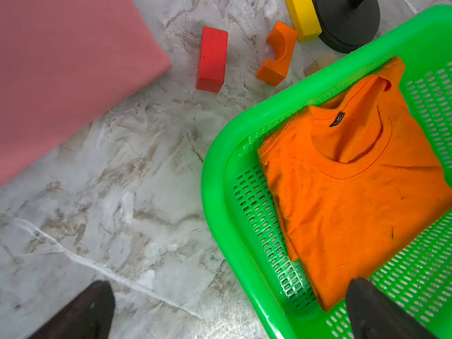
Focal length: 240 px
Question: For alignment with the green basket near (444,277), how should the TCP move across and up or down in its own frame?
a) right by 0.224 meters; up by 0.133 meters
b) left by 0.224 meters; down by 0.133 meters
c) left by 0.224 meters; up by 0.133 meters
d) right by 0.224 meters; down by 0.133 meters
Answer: d) right by 0.224 meters; down by 0.133 meters

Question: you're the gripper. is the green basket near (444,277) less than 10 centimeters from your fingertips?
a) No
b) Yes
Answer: a) No

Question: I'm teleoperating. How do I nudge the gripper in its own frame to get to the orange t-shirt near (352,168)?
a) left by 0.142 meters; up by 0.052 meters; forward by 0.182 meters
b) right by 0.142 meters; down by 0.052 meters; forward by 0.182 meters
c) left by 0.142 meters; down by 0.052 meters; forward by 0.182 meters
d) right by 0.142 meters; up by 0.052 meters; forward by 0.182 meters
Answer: b) right by 0.142 meters; down by 0.052 meters; forward by 0.182 meters

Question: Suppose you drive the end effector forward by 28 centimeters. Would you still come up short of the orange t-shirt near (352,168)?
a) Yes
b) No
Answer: b) No

